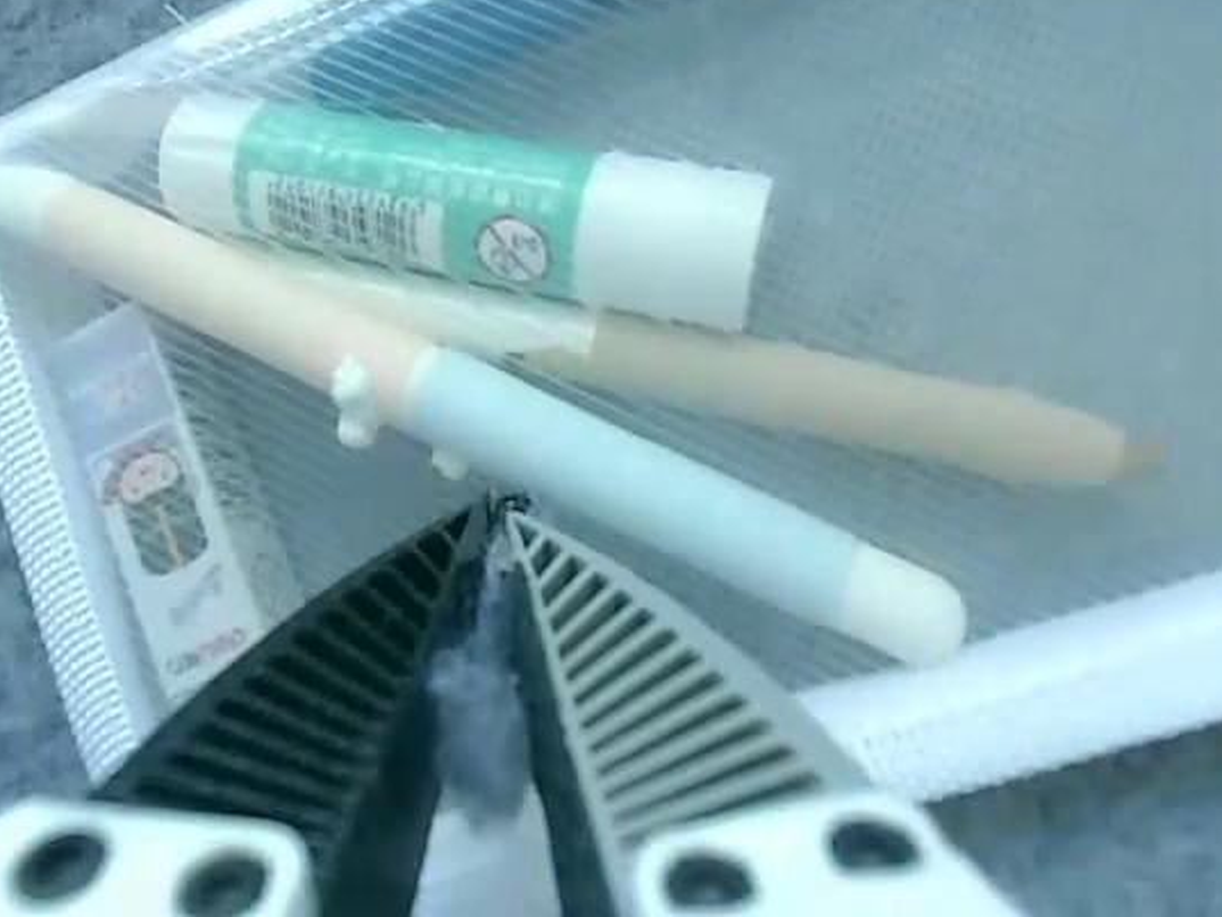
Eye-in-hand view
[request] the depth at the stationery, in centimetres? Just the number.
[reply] 15.3
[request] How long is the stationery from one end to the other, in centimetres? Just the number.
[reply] 9.6
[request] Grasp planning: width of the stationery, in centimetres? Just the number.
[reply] 2.2
